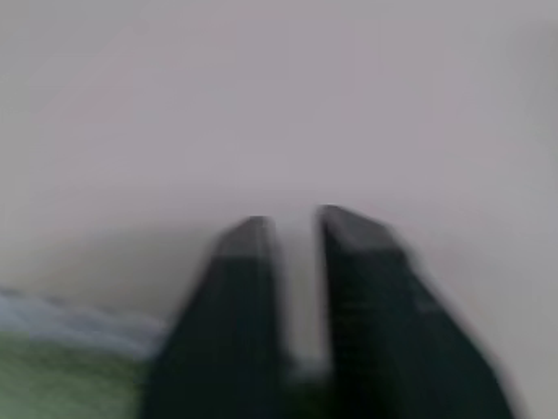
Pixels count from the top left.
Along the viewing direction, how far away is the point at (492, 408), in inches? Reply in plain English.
Relative to the camera, the point at (492, 408) sits at a depth of 2.6 in.
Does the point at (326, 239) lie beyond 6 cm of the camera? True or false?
True.
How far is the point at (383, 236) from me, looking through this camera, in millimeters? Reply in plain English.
The distance between the lens and the point at (383, 236) is 86 mm.
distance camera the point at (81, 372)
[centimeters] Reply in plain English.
The distance between the lens and the point at (81, 372) is 9.5 cm.
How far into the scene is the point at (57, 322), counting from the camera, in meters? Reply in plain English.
The point at (57, 322) sits 0.098 m from the camera.
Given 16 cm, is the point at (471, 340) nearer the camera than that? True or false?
True.
